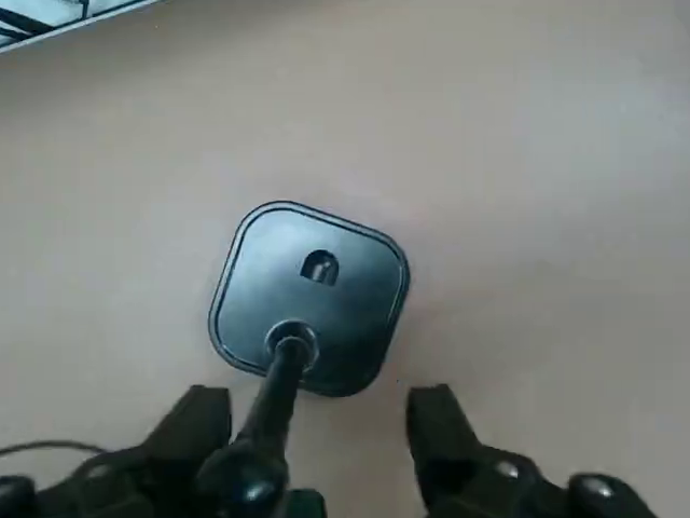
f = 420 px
If I'm looking through this camera, how far away is the surface at column 526, row 323? Use millimeters. No need to be exact.
=> approx. 313 mm
the depth at the surface at column 514, row 346? Use millimeters. No need to be exact.
=> approx. 312 mm
Please report the distance between the lens and the surface at column 272, row 338. Use millimeters. No need to be exact.
=> approx. 284 mm
Along the viewing direction, how far away is the surface at column 231, row 56? Use millimeters. No need to be exact.
=> approx. 302 mm
In this picture, how far from the camera is the surface at column 447, row 37? Use millimeters. No need to be exact.
=> approx. 311 mm
How far is the surface at column 394, row 84 away from the surface at column 231, row 56? Use millimeters. No need to be exact.
=> approx. 121 mm
Depth reading at the surface at column 223, row 226? Use millimeters. No need to be exact.
=> approx. 301 mm
depth of the surface at column 394, row 84
Use millimeters. No need to be exact.
=> approx. 309 mm
